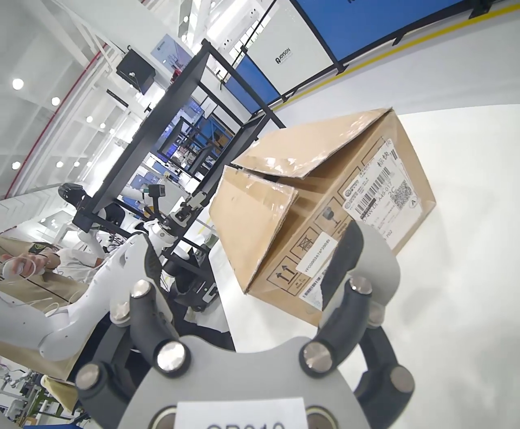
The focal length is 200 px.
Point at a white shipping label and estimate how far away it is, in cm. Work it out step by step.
Location: (323, 246)
Edges: (303, 273), (331, 237)
Span in the image = √((331 − 303)² + (273 − 237)²) = 46 px
Physical span ≈ 5.0 cm
Depth = focal length × physical span ÷ span in the image = 200 × 5.0 ÷ 46 = 21.7 cm
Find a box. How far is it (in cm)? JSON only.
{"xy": [280, 213], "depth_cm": 19.8}
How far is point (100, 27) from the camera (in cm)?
290.8
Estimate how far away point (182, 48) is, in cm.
324.4
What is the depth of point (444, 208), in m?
0.245
